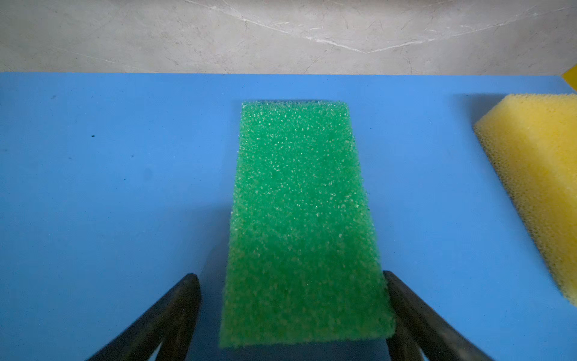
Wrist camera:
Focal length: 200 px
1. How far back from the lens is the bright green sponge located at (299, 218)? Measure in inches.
3.7 in
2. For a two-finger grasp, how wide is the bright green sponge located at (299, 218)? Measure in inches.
2.6 in
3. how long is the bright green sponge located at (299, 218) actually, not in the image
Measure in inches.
4.5 in
